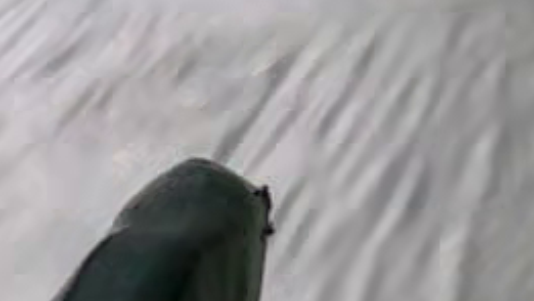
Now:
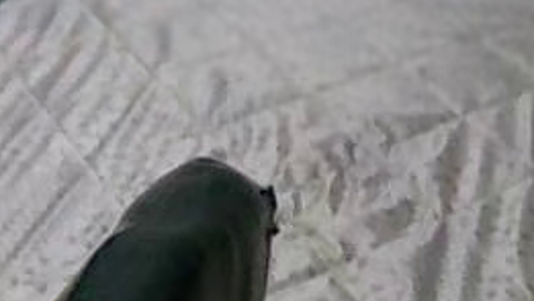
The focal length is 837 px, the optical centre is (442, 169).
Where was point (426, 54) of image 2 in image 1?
out of view
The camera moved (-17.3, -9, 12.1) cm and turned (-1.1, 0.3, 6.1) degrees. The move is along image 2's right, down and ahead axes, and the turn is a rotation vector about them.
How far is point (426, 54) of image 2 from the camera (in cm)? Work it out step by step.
In image 1: out of view, so can't triangulate
Depth ~ 79.9 cm
